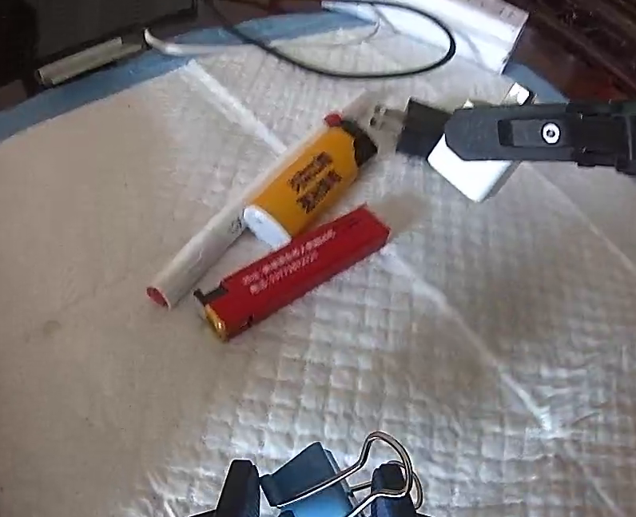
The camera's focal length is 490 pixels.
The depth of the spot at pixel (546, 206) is 0.24 meters.
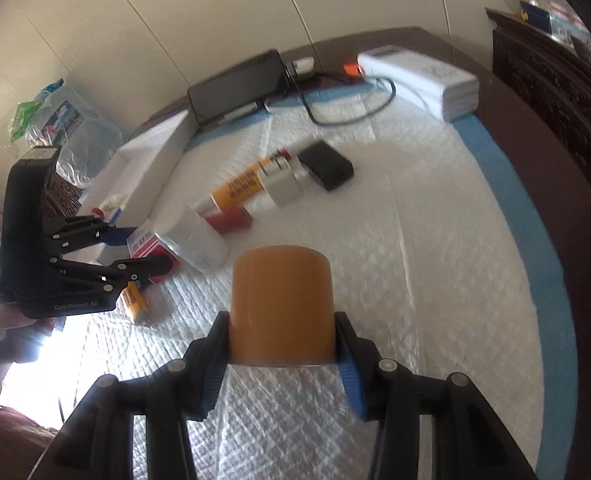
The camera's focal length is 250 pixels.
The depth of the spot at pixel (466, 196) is 0.16 meters.
